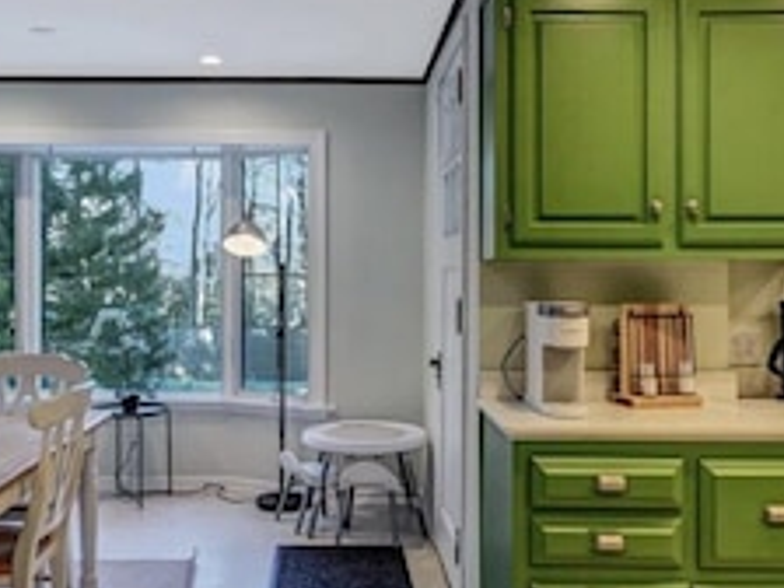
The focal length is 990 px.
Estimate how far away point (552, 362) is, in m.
2.986
